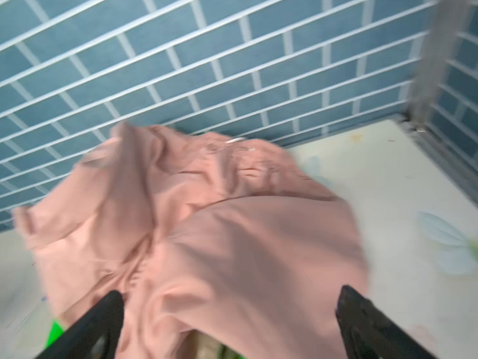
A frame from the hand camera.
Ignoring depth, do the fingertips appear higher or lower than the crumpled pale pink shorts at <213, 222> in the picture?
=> The fingertips are lower in the picture.
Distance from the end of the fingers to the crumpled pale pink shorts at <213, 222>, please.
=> That's about 155 millimetres.
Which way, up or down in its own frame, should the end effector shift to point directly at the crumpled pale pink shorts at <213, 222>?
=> Go down.
